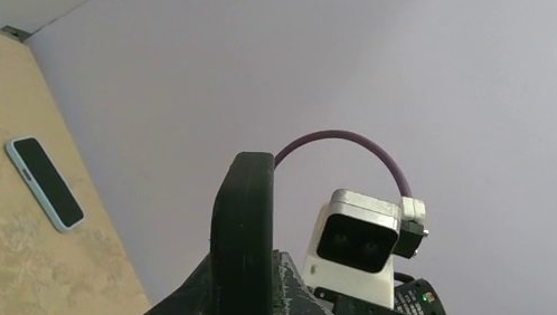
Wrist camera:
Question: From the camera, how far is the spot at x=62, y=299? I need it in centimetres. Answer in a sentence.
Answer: The spot at x=62, y=299 is at a depth of 62.0 cm.

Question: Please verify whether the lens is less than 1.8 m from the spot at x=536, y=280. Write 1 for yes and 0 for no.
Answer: 1

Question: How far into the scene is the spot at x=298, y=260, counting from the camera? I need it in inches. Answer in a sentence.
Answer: From the lens, the spot at x=298, y=260 is about 32.0 in away.

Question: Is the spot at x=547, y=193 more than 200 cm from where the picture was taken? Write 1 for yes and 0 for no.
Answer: 0

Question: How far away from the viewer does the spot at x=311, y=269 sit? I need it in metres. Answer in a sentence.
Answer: The estimated depth of the spot at x=311, y=269 from the camera is 0.287 m.

